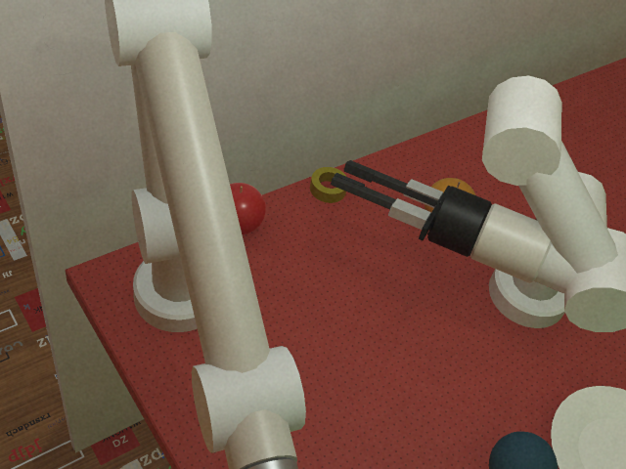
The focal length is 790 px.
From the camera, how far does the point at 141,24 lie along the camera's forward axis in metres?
0.747

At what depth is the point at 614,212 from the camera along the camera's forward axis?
119.1 cm

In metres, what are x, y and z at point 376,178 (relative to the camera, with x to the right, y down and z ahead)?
(0.078, -0.070, 0.972)

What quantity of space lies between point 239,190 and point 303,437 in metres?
0.329

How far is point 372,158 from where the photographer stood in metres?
1.192

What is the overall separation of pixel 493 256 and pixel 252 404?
34.3 centimetres

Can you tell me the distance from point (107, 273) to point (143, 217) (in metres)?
0.200

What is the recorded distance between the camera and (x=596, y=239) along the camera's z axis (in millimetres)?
857

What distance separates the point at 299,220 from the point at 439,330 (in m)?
0.246

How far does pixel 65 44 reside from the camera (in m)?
0.874

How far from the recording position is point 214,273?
29.01 inches

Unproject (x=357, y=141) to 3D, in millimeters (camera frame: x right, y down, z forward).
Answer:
(76, -159, 1342)

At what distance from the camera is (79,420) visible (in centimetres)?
149.0

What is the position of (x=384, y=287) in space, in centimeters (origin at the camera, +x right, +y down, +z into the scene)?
(9.5, 7.0, 103.7)

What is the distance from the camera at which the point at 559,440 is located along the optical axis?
0.911 m

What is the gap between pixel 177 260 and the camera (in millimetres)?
876

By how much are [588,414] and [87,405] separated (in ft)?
3.004

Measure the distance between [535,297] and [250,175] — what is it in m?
0.481
